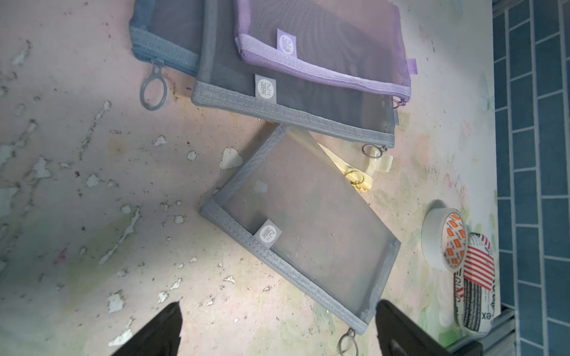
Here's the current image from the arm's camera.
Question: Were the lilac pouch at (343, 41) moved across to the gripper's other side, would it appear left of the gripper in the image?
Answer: yes

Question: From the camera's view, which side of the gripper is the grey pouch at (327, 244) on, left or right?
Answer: right

